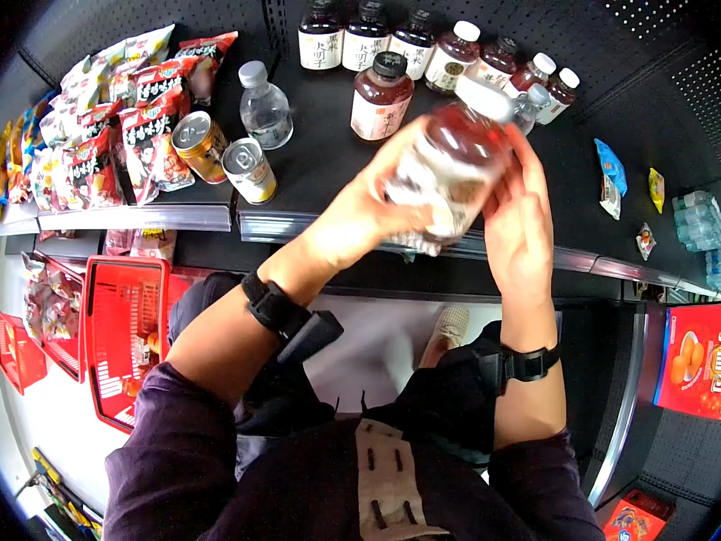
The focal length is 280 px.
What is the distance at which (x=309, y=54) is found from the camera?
13.96 inches

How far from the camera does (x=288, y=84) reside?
0.395 metres

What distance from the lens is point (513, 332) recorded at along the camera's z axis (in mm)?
260

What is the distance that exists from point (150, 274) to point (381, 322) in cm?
77.7

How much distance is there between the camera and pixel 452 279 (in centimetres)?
76.2

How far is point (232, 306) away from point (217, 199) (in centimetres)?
22.0

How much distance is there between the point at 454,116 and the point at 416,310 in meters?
0.655

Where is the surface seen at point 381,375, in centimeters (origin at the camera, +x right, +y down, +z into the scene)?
(6.0, 30.8, 77.9)

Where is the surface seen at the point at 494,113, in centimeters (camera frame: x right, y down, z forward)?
(9.4, -11.4, 16.0)

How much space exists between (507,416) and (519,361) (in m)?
0.079

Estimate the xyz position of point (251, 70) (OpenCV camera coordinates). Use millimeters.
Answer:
(-128, -228, 238)

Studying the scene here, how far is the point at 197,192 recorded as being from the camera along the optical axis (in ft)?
1.226

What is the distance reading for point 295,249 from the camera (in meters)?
0.245

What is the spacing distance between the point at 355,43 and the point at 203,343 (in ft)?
1.507

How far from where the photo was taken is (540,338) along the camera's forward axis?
24.3 centimetres

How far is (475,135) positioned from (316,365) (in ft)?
2.247

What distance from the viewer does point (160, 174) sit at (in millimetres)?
319

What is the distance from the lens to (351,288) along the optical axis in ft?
2.387
